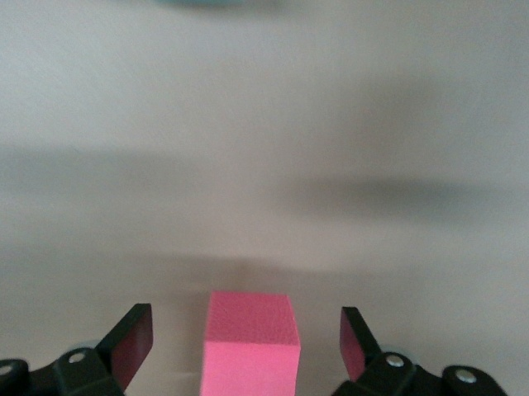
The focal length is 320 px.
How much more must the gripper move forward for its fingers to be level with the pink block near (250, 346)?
0.008 metres
